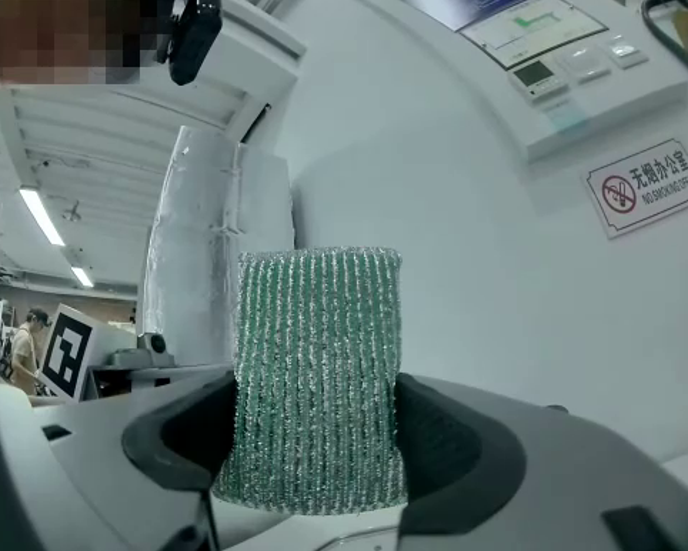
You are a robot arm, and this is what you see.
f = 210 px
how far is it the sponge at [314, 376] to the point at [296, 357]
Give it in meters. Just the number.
0.010
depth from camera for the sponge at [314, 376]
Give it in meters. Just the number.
0.078
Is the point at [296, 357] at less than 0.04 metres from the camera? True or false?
False
